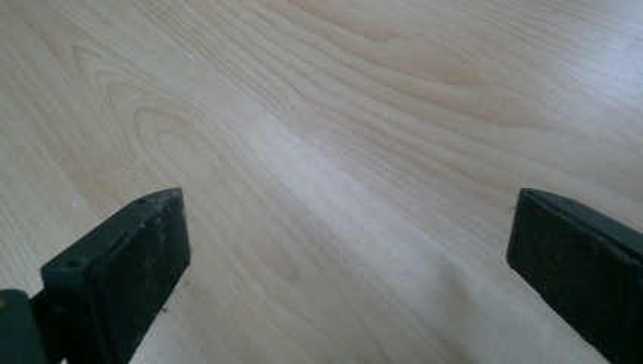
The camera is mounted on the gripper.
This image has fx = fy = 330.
| far object the point at (329, 59) vs the point at (378, 278) | point at (329, 59) |
| viewer distance to the point at (510, 38) (metres) | 0.17 |
| range the point at (575, 21) to the point at (510, 38) (metres) | 0.04 |
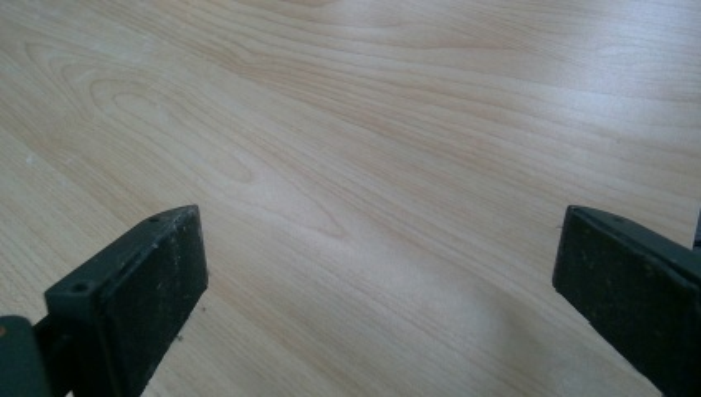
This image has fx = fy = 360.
| far object the point at (151, 22) vs the point at (438, 250) | point at (151, 22) |
| viewer distance to the point at (220, 225) (metres) | 0.14 |
| range the point at (402, 293) to the point at (543, 50) (metres) | 0.14 |
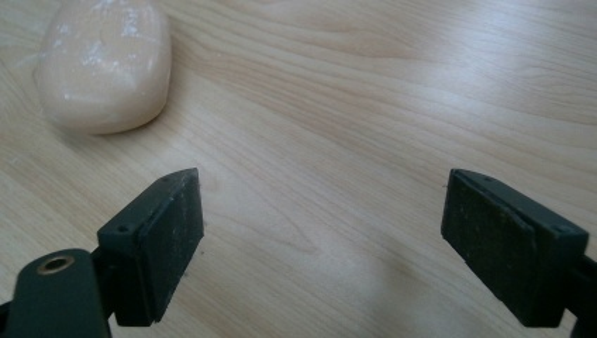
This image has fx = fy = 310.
| far object the point at (478, 140) vs the point at (218, 318) | point at (478, 140) |
| viewer distance to the point at (19, 126) (metres) | 0.14 |
| range the point at (549, 24) to the point at (162, 59) (metres) | 0.23 |
